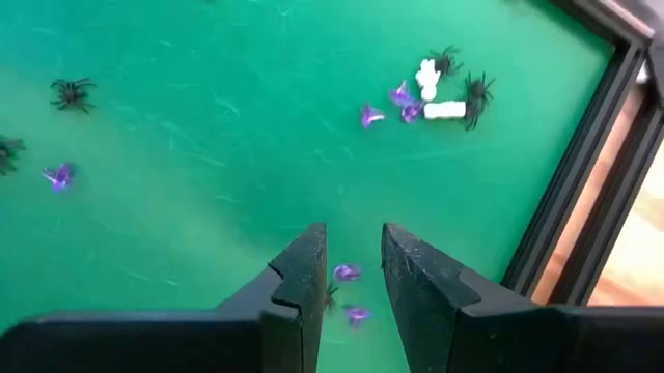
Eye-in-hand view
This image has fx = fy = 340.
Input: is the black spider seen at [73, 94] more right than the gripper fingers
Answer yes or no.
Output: No.
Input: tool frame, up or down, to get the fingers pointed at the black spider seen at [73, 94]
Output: up
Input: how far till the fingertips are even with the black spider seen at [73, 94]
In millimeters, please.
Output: 179
